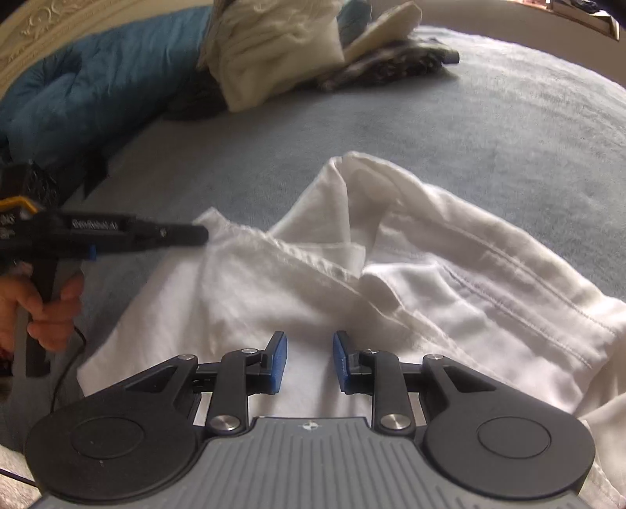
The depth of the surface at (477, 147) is 24 centimeters.
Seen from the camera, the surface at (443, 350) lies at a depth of 13 centimeters.
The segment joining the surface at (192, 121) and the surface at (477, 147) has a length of 51 centimeters.
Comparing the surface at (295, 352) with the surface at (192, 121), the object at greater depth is the surface at (192, 121).
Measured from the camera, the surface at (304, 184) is 27 centimeters away.
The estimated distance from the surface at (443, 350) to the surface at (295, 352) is 8 centimeters.
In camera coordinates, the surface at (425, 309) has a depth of 16 centimeters.
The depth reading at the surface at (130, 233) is 17 centimeters.
